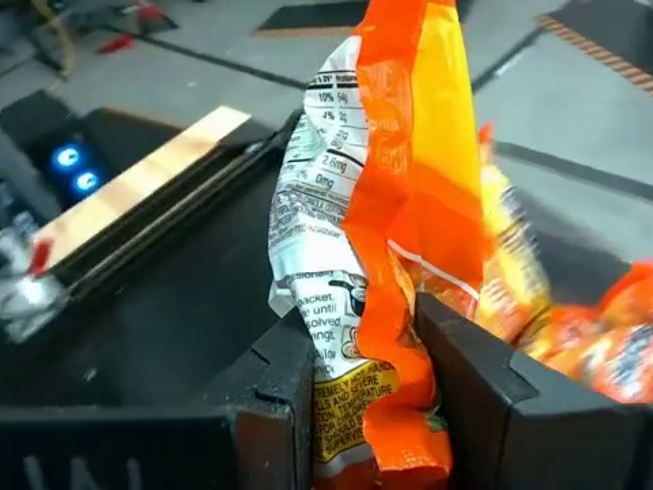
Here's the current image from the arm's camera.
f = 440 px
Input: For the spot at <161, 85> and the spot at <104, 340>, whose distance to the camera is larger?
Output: spot at <161, 85>
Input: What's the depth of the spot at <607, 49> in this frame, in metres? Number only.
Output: 2.01
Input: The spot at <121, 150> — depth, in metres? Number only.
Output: 2.27
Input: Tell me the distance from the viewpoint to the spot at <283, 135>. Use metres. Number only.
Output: 0.53
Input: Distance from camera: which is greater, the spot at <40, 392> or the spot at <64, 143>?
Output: spot at <64, 143>
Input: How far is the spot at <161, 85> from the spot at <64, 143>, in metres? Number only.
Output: 1.33
